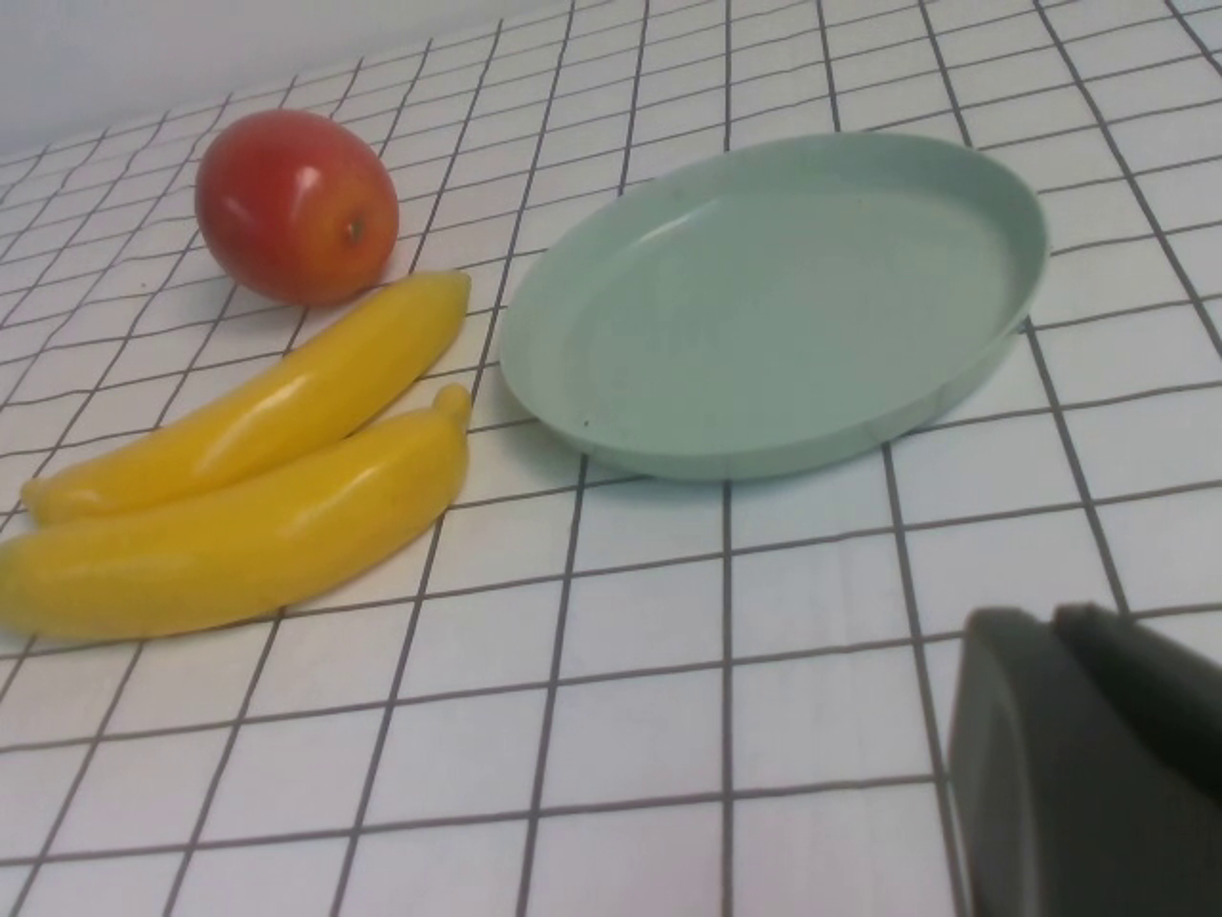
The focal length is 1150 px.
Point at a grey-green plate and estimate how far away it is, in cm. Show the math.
Position in the image: (783, 304)
Endpoints: (516, 396), (1043, 220)
Span in pixels = √((1043 − 516)² + (396 − 220)²) = 556 px
True span ≈ 18.2 cm
Depth = focal length × true span / span in pixels = 1150 × 18.2 / 556 = 37.6 cm
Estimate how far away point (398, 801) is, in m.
0.31
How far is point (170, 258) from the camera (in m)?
0.60
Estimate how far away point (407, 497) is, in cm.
36.5
